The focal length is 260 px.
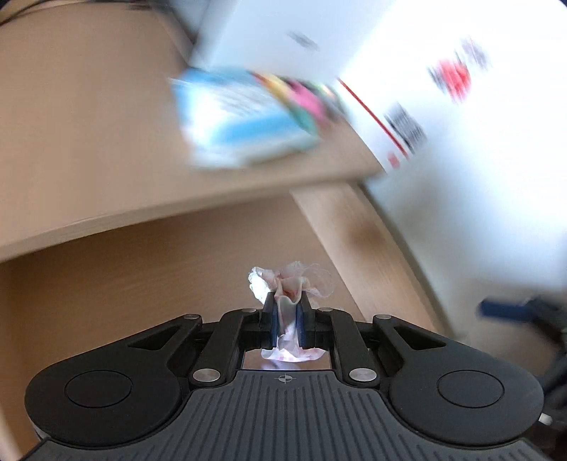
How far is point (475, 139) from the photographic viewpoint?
232mm

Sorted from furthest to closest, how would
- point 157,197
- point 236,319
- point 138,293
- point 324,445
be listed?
point 138,293 > point 157,197 > point 236,319 > point 324,445

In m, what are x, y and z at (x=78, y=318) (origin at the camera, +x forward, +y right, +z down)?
(0.184, -0.194, 0.082)

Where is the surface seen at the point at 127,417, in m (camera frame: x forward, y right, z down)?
(0.039, -0.034, 0.040)

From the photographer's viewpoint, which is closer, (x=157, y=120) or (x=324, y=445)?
(x=324, y=445)

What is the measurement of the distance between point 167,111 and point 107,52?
6.42 inches

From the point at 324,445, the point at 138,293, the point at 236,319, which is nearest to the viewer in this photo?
the point at 324,445

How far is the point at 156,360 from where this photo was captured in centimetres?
6.2

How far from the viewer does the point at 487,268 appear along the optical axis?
25.4 cm

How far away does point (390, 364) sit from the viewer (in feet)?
0.23

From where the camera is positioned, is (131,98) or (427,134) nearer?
(131,98)

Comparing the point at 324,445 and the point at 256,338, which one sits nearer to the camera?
the point at 324,445

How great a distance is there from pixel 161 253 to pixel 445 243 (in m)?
0.33

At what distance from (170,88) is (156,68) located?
0.05 meters

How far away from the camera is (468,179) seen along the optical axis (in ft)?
0.83

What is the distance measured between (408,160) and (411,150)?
0.01 m

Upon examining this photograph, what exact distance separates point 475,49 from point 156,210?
35.9cm

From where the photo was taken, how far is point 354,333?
0.266ft

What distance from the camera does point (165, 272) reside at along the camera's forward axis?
0.25 meters

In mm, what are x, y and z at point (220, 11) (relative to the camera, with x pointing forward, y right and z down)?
(164, -54, -189)

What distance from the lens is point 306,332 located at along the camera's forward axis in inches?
3.86

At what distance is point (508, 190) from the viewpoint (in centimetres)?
21.6

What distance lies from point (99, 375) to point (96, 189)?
13.6 centimetres
